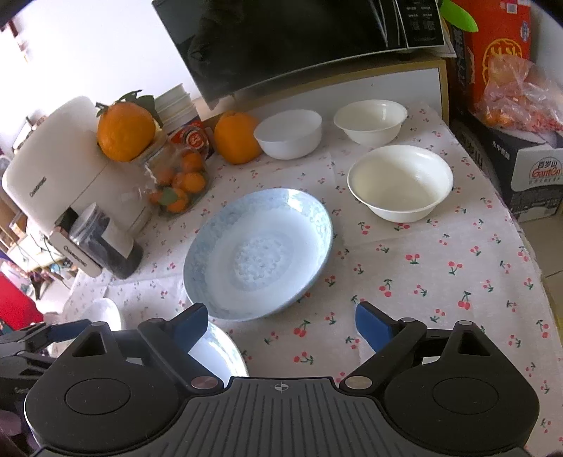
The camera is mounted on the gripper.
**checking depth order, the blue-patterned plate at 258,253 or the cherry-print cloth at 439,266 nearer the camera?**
the cherry-print cloth

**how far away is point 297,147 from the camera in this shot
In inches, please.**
14.7 in

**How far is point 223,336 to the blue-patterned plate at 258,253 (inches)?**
4.4 in

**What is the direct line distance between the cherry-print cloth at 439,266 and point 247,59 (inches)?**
16.1 in

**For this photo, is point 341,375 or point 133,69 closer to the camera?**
point 341,375

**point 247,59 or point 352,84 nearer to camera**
point 247,59

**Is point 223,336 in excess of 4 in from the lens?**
yes

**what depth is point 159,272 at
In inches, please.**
13.8 in

